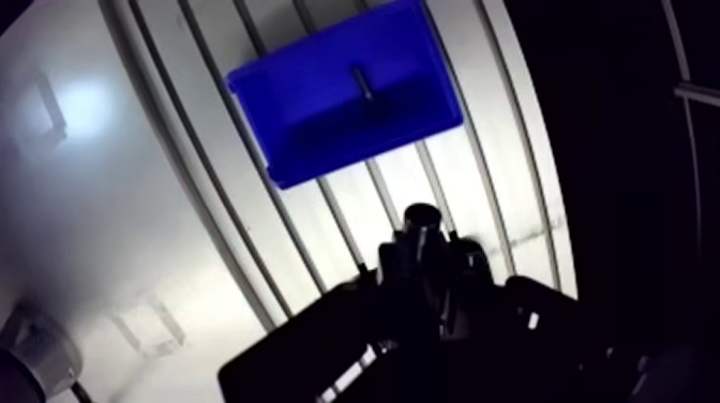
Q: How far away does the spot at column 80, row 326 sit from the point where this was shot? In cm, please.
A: 48.0 cm
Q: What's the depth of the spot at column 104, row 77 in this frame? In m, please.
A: 0.354 m
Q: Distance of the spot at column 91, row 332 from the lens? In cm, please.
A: 48.2 cm
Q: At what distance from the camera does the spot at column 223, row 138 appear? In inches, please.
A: 15.2 in
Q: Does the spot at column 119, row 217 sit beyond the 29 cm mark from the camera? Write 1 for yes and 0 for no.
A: 1
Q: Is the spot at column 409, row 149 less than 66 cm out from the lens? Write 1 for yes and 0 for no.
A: 1
